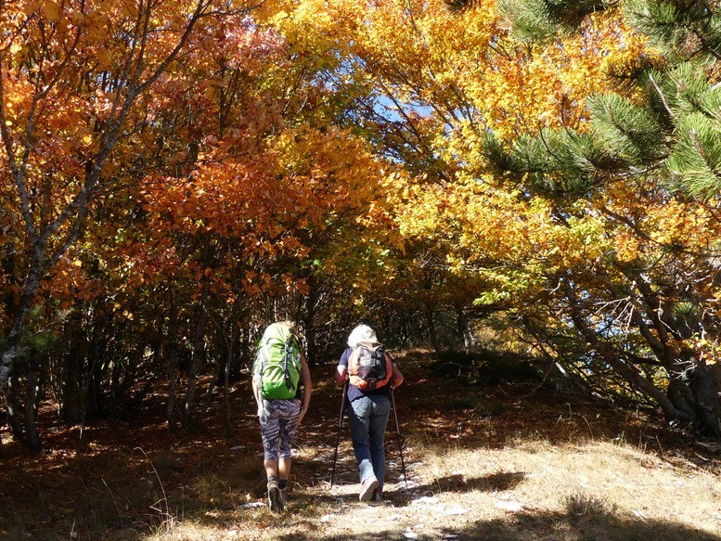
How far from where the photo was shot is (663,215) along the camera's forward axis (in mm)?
7565

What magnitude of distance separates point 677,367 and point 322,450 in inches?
259

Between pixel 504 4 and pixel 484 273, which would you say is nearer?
pixel 504 4

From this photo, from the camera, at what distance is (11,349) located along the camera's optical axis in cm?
443

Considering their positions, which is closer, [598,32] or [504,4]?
[504,4]

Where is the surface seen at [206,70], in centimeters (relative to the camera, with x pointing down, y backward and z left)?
(-308, -908, 238)

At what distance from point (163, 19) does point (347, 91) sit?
4456mm

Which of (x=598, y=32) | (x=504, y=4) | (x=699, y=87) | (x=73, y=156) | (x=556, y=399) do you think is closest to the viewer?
(x=699, y=87)

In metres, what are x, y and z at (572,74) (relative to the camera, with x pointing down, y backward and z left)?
(-2.64, -8.15, -2.85)

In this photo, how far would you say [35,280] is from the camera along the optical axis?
4475mm

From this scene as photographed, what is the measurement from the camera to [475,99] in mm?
9124

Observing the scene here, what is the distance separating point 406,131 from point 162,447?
818 centimetres

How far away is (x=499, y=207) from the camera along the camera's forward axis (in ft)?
26.8

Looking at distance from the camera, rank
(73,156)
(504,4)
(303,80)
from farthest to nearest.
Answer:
(303,80) → (73,156) → (504,4)

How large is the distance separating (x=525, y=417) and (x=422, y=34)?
7.62 m

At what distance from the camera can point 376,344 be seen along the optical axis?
601 cm

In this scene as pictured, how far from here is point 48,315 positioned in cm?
760

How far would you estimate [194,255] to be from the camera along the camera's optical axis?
8876mm

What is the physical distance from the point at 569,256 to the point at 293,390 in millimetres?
4019

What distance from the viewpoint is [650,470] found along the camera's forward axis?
8.07 m

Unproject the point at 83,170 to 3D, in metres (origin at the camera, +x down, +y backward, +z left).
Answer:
(-1.28, -7.48, 3.55)

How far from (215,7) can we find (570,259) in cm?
594

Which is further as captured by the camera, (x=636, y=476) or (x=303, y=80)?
(x=303, y=80)
